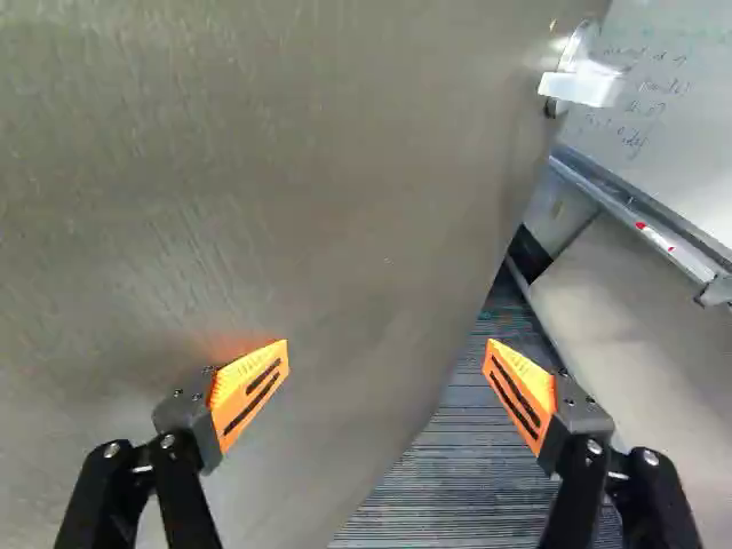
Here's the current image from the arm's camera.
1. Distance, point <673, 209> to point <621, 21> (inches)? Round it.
27 inches
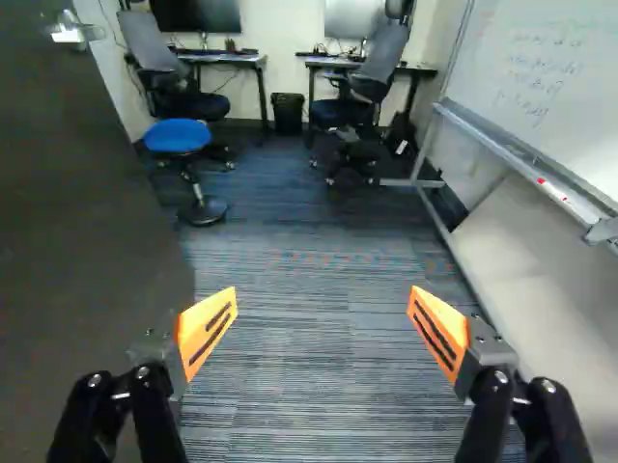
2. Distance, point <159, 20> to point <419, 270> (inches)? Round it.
125 inches
